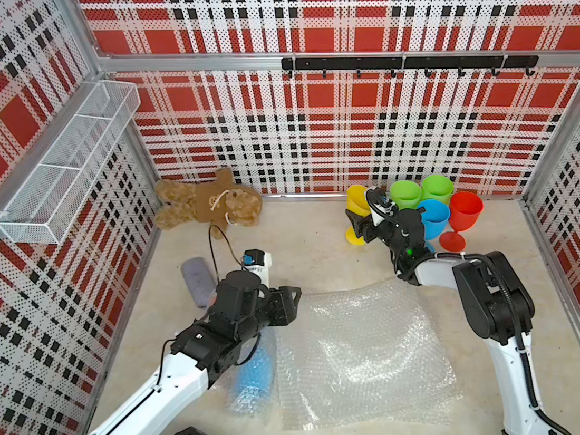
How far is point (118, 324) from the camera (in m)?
1.014
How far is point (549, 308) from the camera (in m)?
0.986
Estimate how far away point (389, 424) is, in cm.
81.4
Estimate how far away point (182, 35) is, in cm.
87.7
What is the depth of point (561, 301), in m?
1.014
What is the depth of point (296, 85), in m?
0.987
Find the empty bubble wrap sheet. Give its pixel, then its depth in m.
(371, 355), 0.869 m
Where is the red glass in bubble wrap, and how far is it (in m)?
(465, 211), 0.980 m
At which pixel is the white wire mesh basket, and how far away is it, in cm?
(36, 210), 69.7 cm
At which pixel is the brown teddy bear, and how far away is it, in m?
(219, 203), 1.113 m
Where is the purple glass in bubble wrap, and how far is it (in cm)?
(195, 269), 104.3 cm
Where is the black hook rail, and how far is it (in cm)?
(427, 63), 89.8 cm
